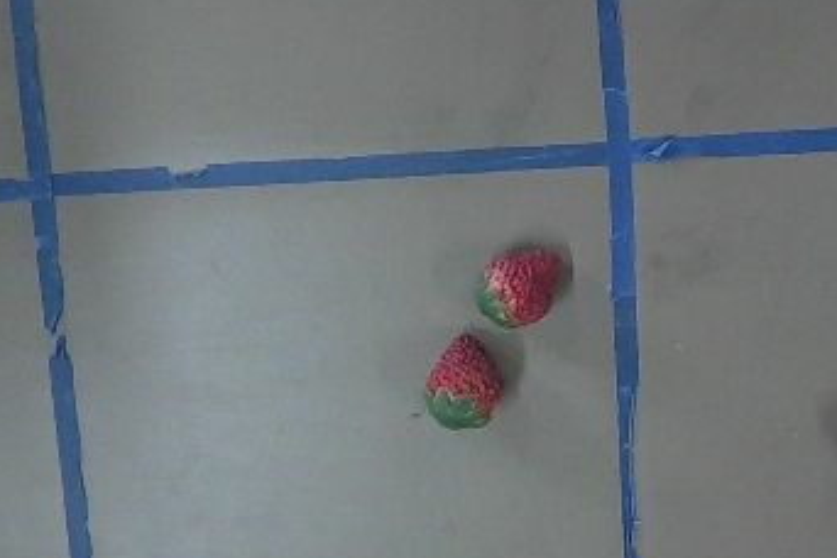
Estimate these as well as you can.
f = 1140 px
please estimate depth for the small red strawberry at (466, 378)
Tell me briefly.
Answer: It's about 46.4 cm away.
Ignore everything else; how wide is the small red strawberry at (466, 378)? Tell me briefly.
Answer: 3.0 cm wide.
